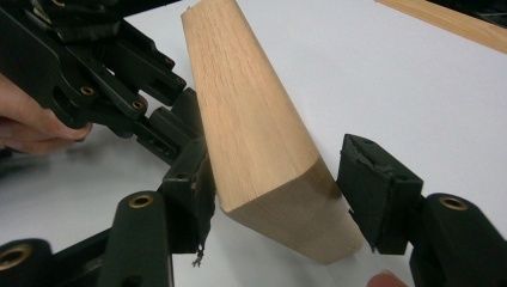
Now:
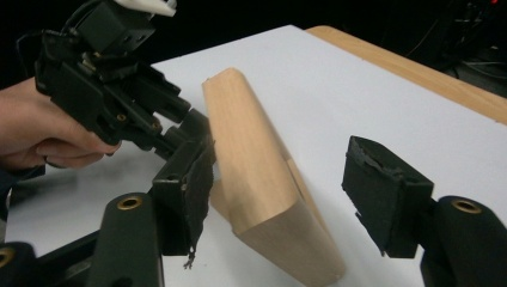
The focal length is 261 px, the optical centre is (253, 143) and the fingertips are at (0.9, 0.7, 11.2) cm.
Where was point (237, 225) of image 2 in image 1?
[227, 200]
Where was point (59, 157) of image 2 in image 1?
[16, 140]
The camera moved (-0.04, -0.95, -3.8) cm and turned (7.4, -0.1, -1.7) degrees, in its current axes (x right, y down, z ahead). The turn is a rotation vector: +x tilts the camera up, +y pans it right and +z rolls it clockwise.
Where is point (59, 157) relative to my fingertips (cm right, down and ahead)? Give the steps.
Match in image 1: (16, 140)
Lens distortion: small
Without the rotation = (16, 140) rotated by (-7.4, 0.1, 1.7) degrees = (15, 167)
Parallax in x = 15 - 59 = -44 px
Pixels from centre = 15 - 253 = -238 px
Depth = (focal length × move right - pixels from centre × move ahead) / parallax = (261 × (-0.04) - (-238) × (-3.8)) / (-44) = (-10.44 - 904.4) / (-44) = -914.84 / (-44) = 20.8 cm
Right of the camera = (x - centre x) × depth / focal length = (59 - 253) × 20.8 / 261 = -15.5 cm
Down from the camera = (y - centre y) × depth / focal length = (157 - 143) × 20.8 / 261 = 1.1 cm
Offset = (right, down, depth) - fingertips = (-15.5, 1.1, 20.8) - (0.9, 0.7, 11.2) = (-16.4, 0.4, 9.6) cm
Between the fingers? no
